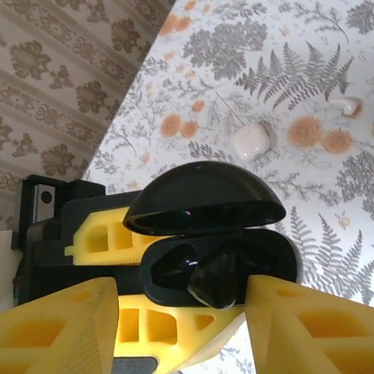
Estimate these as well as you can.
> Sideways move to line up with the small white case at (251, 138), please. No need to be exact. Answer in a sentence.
The left/right gap between the gripper fingers and the small white case at (251, 138) measures 9 centimetres to the right.
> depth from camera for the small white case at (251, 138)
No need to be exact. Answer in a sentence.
The photo places the small white case at (251, 138) at a depth of 44 centimetres.
